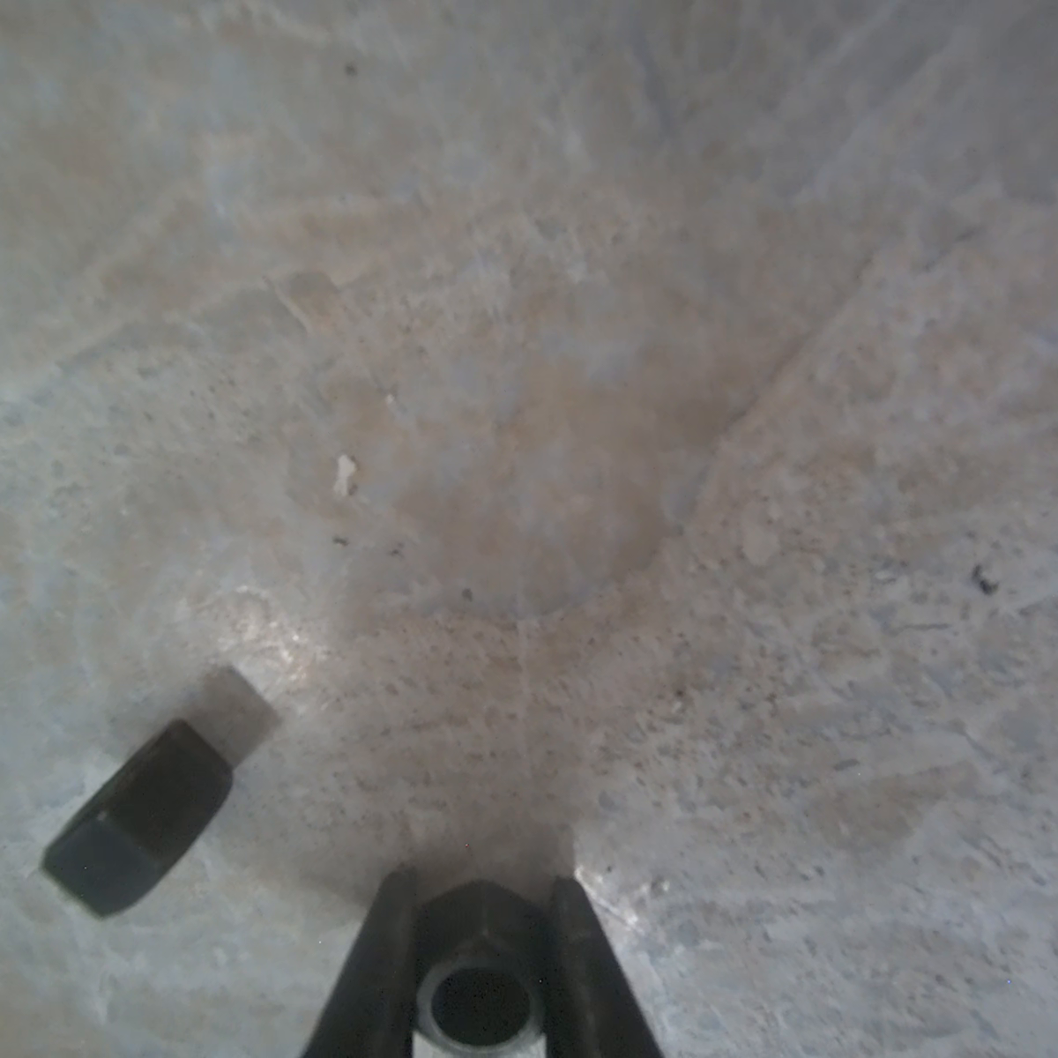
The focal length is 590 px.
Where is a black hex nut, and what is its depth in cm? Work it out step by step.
Pixel: (127, 835)
Edge pixels: (103, 786), (180, 856)
Span in pixels = sqrt((180 - 103)^2 + (856 - 786)^2) = 104 px
Physical span: about 1.2 cm
Depth = focal length * physical span / span in pixels = 590 * 1.2 / 104 = 6.8 cm
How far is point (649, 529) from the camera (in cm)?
8.0
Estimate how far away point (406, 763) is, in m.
0.089
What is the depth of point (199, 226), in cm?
7.0
